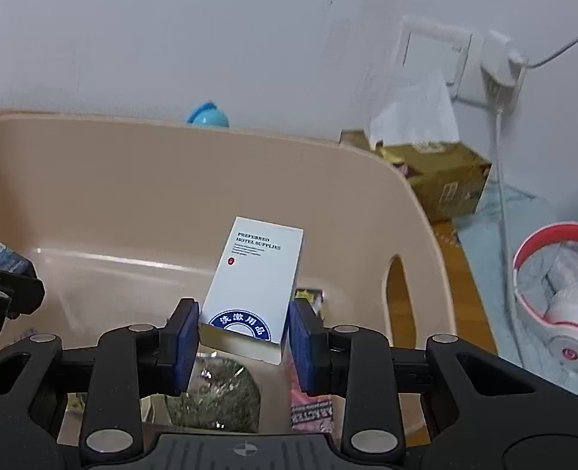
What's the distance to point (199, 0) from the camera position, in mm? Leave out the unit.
470
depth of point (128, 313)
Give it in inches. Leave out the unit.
11
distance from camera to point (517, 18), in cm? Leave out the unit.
45
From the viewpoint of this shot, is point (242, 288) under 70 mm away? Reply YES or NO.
NO
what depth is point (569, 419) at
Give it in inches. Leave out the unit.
2
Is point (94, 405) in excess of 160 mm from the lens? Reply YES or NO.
NO
